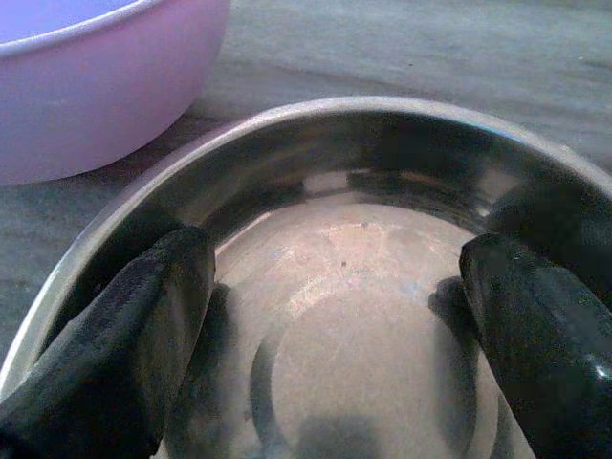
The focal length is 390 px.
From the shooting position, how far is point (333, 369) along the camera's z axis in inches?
3.73

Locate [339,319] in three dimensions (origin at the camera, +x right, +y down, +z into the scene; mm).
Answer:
(9, 25, 102)

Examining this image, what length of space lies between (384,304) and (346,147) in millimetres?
45

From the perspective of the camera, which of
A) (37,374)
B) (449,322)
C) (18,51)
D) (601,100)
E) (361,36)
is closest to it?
(37,374)

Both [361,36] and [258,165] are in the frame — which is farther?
[361,36]

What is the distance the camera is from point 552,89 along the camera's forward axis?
0.160m

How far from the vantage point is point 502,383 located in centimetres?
7.8

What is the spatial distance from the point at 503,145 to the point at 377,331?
59 millimetres

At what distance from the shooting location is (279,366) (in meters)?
0.096

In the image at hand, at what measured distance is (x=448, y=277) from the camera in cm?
10.9

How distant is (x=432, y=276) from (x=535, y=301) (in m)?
0.043

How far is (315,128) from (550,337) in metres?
0.071

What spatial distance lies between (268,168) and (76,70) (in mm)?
50

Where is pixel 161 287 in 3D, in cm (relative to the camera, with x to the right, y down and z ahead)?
(-2.5, 1.1, 6.7)

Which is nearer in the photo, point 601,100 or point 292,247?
point 292,247

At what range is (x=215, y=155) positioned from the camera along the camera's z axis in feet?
0.321

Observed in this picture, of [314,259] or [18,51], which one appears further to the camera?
[314,259]

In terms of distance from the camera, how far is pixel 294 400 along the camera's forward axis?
0.091 meters

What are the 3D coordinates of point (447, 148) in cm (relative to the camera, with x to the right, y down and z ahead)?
(4.0, -2.1, 10.9)

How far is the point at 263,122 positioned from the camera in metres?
0.099

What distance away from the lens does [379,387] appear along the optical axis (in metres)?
0.092

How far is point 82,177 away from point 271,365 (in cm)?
8.7

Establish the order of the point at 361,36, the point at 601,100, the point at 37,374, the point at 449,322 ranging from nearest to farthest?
the point at 37,374
the point at 449,322
the point at 601,100
the point at 361,36
